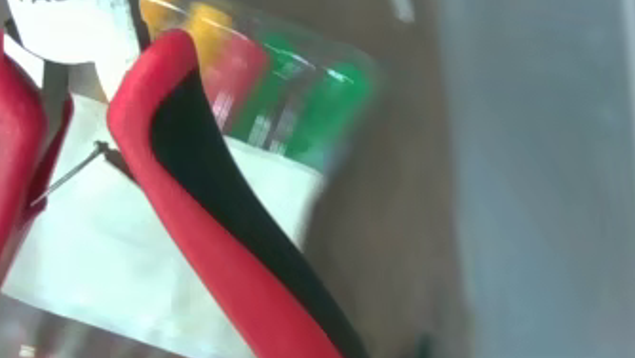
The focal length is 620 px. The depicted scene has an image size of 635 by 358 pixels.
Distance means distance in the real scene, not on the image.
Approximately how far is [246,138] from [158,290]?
1.62 inches

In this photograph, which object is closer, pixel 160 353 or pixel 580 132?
pixel 160 353

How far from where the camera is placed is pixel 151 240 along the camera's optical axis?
0.460 feet

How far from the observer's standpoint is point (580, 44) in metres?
0.191

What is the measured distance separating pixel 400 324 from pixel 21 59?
0.449ft

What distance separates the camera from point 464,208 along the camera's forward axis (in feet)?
0.618

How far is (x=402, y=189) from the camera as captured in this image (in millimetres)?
186

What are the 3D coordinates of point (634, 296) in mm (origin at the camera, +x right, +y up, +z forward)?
(104, -38, 195)

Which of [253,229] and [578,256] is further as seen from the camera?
[578,256]

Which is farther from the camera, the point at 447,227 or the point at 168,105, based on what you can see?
the point at 447,227

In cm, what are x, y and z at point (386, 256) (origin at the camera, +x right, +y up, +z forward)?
(2.1, -2.4, 18.6)

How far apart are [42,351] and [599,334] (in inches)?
6.50

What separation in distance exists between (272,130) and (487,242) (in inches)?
3.16

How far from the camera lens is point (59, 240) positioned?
13.9 cm

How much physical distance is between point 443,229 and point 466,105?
3.8 cm

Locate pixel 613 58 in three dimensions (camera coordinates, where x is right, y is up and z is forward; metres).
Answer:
(0.093, 0.038, 0.192)

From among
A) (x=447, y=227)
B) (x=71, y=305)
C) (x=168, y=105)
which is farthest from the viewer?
(x=447, y=227)

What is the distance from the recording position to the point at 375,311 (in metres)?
0.186

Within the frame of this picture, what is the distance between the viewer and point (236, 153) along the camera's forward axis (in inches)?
5.80

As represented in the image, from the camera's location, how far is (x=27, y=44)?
0.080 metres

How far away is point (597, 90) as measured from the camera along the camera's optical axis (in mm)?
192

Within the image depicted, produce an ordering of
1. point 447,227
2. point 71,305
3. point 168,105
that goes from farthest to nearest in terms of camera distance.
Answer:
point 447,227 → point 71,305 → point 168,105
